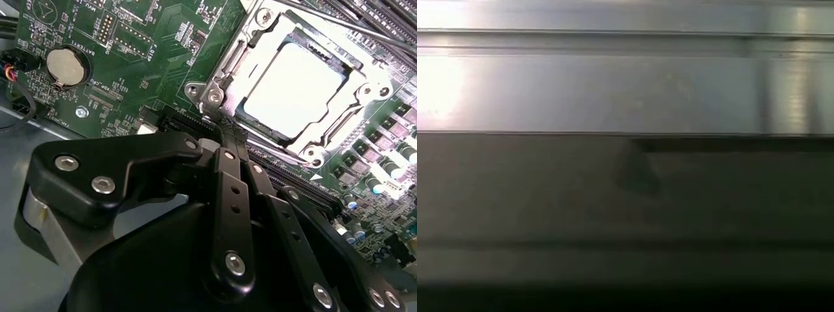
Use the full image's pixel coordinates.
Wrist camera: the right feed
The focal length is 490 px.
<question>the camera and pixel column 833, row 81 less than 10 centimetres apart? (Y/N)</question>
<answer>N</answer>
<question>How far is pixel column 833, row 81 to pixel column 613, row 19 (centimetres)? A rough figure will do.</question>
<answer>approx 10 centimetres</answer>
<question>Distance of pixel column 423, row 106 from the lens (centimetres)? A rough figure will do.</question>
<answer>Around 21 centimetres.</answer>
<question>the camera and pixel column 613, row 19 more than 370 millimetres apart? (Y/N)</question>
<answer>N</answer>
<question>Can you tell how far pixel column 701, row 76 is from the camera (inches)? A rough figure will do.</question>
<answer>Depth: 8 inches.</answer>
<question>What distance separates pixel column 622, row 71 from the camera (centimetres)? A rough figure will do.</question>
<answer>Estimated at 21 centimetres.</answer>
